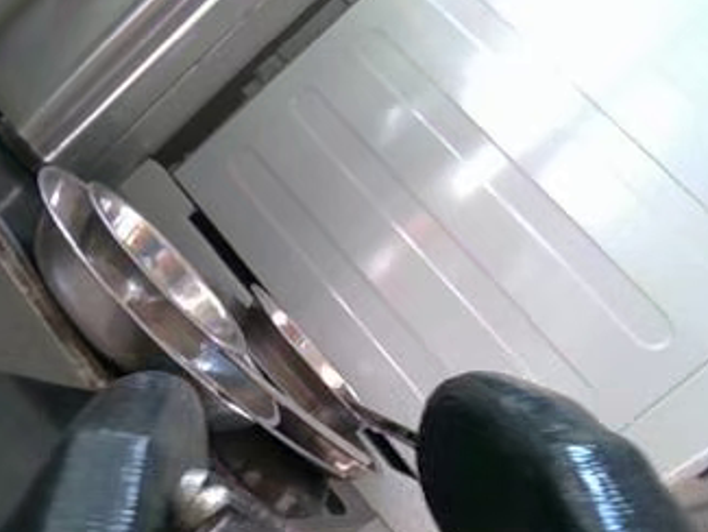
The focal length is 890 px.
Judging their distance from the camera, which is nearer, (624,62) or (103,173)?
(103,173)

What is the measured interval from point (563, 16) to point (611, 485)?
0.840 m

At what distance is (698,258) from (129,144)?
486mm

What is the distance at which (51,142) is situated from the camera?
0.576 metres

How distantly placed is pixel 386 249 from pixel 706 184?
0.280m

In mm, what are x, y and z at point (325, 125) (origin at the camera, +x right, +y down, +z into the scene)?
(-31, -137, 877)

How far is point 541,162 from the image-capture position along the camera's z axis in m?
0.827

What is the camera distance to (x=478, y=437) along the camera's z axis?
86 millimetres

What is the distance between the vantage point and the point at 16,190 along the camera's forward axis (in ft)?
1.655

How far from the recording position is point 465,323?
0.807 meters

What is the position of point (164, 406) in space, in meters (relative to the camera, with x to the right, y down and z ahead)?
(-0.019, 0.014, 0.085)

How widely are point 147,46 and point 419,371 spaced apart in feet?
1.262

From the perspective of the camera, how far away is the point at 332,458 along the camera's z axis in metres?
0.621

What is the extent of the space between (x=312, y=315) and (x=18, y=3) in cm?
38.1

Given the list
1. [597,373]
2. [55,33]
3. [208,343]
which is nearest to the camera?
[208,343]

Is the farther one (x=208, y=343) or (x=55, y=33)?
(x=55, y=33)

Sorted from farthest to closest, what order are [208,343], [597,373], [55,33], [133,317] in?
[597,373] → [55,33] → [208,343] → [133,317]

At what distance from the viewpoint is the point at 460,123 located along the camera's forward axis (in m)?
0.851

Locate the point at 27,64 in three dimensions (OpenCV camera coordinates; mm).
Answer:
(-219, -135, 574)

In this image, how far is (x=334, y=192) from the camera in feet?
2.818

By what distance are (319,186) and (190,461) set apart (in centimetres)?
78.7

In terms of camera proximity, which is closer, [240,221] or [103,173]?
[103,173]

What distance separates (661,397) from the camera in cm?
75.8
